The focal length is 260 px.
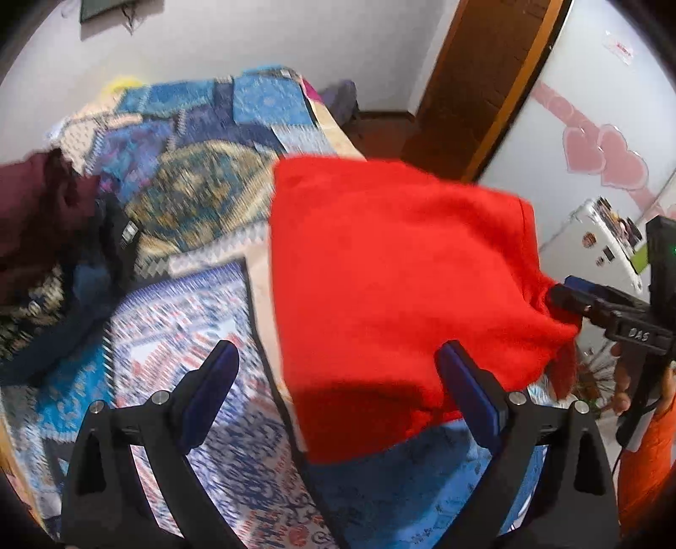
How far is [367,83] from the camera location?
1.44 metres

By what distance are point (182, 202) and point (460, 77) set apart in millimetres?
2042

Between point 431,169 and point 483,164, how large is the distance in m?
0.50

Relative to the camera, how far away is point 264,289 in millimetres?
233

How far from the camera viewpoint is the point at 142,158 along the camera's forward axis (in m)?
0.28

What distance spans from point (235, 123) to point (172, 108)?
6.39 inches

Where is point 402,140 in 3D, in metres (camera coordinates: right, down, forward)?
(0.459, -0.949, 1.631)

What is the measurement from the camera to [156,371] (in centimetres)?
18.1

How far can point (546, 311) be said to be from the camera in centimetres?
16.9

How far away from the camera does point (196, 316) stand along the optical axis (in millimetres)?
216

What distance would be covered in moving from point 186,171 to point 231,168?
6.1cm

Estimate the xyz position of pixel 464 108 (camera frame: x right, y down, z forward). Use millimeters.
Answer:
(928, -1217, 1454)

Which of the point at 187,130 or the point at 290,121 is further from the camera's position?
the point at 290,121

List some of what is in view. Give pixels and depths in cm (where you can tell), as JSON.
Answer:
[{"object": "patchwork bedspread", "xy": [190, 304], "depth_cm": 22.1}, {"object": "white cabinet", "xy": [600, 249]}, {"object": "bright red garment", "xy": [393, 275]}]

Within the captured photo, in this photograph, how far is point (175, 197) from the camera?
0.823 ft

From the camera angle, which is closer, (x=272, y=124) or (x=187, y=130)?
(x=187, y=130)

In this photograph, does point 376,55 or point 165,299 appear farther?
point 376,55

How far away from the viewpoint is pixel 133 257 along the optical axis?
23.6 cm
